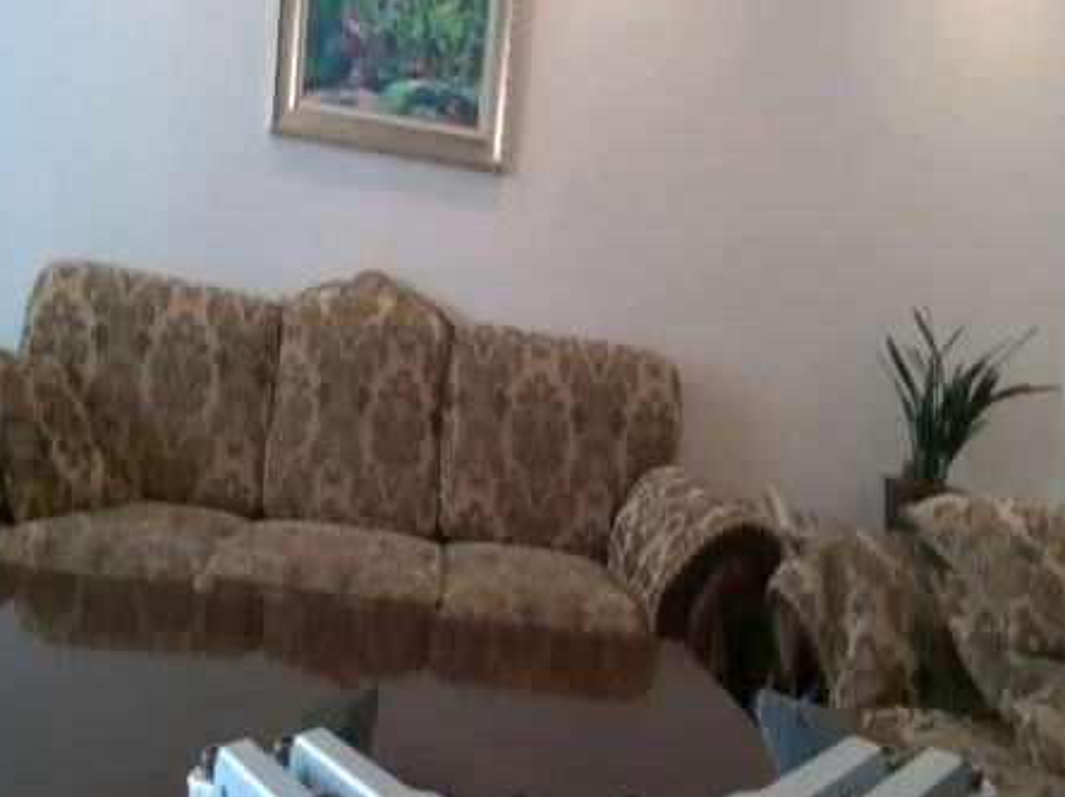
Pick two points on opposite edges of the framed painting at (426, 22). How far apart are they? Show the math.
Physical size ~ 78.9 cm
Edges: (280, 11), (512, 29)
Size in the image = sqrt((512 - 280)**2 + (29 - 11)**2) = 233 px
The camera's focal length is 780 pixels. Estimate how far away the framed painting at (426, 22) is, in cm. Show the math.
Depth = focal length * physical size / size in the image = 780 * 78.9 / 233 = 264.1 cm
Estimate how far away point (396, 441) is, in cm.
245.1
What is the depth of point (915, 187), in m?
2.874
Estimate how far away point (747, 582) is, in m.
1.938
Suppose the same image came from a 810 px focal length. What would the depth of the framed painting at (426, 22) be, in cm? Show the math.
Depth = focal length * physical size / size in the image = 810 * 78.9 / 233 = 274.3 cm
